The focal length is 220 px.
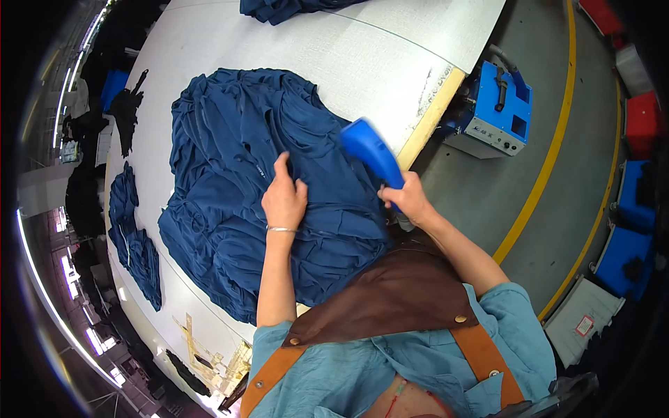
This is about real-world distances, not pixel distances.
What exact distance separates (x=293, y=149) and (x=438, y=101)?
0.352 metres

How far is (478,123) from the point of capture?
65.1 centimetres

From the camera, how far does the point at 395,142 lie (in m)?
0.472

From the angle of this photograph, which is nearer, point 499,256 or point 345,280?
point 345,280

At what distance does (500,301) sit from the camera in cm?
24.5

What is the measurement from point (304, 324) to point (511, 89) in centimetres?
100.2

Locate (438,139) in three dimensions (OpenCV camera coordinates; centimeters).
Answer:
(50.2, -34.3, 106.1)

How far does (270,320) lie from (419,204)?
1.115 ft

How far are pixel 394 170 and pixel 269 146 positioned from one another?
0.244 metres

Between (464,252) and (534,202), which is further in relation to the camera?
(534,202)

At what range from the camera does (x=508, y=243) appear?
115.6cm

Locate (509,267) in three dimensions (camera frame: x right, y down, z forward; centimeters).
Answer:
(121.2, 48.6, 120.1)

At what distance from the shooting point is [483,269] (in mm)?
312

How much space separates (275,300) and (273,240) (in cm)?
10.7

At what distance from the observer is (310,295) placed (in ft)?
1.439

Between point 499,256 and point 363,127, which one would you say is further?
point 499,256

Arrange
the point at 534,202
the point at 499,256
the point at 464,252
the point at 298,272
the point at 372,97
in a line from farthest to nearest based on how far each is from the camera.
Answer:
the point at 499,256, the point at 534,202, the point at 372,97, the point at 298,272, the point at 464,252

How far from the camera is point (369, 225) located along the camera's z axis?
409 millimetres

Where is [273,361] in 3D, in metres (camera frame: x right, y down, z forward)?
(-0.096, 0.207, 0.212)

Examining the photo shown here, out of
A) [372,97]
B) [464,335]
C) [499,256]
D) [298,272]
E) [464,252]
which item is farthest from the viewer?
[499,256]

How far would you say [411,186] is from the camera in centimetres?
36.9

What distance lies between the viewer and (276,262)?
347 millimetres

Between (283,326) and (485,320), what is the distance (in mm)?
323
